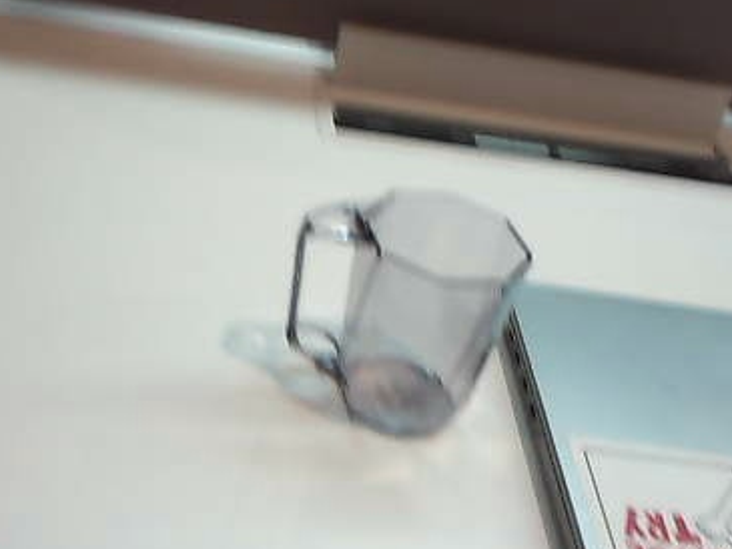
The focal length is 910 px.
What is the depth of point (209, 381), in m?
0.457
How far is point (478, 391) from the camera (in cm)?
49.4
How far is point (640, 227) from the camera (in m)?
0.696
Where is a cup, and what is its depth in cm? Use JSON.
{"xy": [448, 325], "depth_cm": 40.3}
